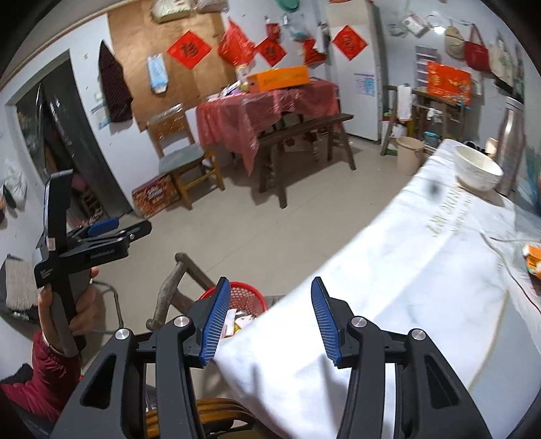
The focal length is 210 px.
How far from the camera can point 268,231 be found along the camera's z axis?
4.347ft

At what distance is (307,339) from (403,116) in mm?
2087

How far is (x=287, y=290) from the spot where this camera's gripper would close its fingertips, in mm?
909

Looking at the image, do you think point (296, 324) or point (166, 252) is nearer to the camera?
point (296, 324)

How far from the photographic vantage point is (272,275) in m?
1.079

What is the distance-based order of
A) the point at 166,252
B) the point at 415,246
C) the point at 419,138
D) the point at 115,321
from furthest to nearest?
1. the point at 419,138
2. the point at 166,252
3. the point at 115,321
4. the point at 415,246

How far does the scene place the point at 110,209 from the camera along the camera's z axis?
5.845 ft

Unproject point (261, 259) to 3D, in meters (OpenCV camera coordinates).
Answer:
(-0.061, 0.166, 1.169)

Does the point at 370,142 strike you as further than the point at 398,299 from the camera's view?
Yes

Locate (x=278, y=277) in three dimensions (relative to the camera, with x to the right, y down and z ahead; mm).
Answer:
(31, 244, 1066)

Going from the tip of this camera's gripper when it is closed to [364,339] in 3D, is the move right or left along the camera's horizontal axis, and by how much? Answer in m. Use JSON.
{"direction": "right", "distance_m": 0.034}

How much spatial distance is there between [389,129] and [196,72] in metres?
1.943

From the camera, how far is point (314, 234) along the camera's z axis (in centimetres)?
123.4

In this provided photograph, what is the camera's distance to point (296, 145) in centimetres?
211.2

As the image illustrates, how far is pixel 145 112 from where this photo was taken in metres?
1.378

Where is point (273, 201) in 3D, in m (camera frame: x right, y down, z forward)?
(0.007, -0.215, 1.549)

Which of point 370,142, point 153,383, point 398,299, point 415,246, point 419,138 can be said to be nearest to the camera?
point 398,299

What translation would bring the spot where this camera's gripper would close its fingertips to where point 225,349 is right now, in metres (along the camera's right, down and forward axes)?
(-0.046, 0.077, 0.042)

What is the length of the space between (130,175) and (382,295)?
2087 millimetres

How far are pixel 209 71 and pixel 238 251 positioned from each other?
1.751 m

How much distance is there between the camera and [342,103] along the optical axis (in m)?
2.082

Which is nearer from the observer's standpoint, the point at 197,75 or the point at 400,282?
the point at 400,282

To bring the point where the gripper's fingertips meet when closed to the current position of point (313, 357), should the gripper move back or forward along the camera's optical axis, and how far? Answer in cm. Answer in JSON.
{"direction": "forward", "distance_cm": 2.5}

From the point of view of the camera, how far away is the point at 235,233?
136.1cm

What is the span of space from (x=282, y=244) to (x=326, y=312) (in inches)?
44.65

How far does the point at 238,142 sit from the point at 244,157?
124 millimetres
